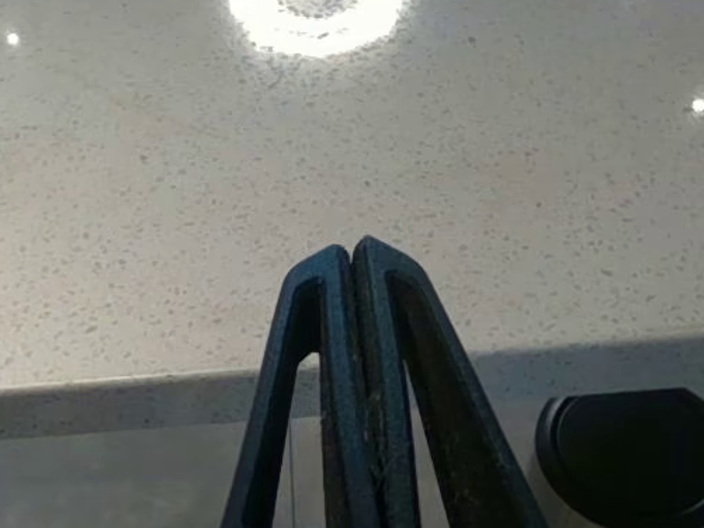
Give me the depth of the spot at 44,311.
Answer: Maybe 40.4 centimetres.
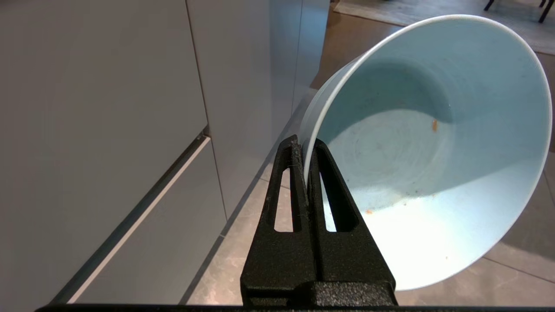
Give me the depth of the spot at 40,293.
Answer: Maybe 28.9 centimetres.
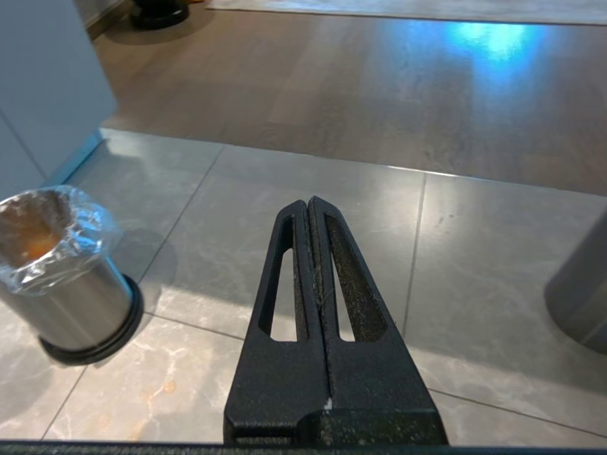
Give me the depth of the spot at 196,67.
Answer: Maybe 154.8 centimetres.
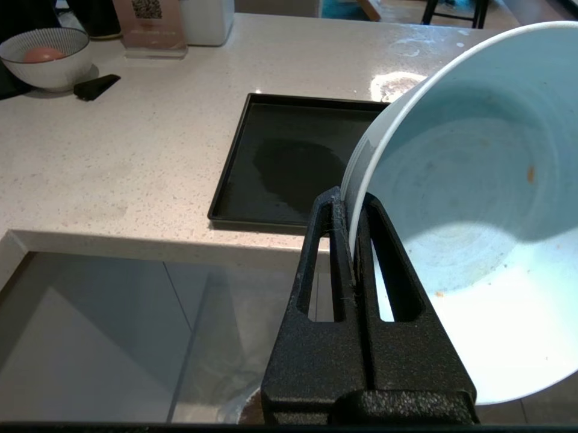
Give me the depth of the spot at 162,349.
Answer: Maybe 89.4 centimetres.
